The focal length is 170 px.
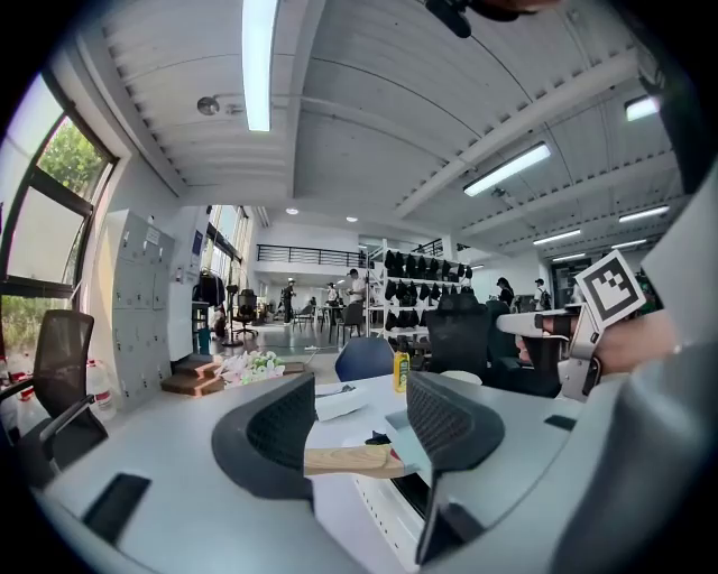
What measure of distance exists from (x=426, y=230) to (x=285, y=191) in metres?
2.758

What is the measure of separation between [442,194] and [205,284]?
487.6 cm

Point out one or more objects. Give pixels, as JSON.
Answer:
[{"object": "handle", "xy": [349, 460]}]

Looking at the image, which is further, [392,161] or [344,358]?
[392,161]

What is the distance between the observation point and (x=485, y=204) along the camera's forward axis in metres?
2.545

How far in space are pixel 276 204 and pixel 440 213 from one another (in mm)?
3012

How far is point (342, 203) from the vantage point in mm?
2681

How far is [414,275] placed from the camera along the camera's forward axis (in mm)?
2581

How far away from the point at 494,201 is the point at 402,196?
67.00 inches

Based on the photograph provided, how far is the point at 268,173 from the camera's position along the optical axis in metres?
1.976

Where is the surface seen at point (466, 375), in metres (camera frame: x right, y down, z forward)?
(0.760, 0.626, 1.047)

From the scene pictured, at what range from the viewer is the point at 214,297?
3.006 m

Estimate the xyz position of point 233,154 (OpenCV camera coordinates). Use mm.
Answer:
(-1614, -1713, 1492)

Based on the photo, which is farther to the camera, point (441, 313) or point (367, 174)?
point (367, 174)

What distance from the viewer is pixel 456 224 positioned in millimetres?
3468

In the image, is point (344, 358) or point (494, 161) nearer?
point (344, 358)

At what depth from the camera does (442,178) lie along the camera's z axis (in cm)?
192.3

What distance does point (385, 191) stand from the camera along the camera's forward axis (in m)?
2.523
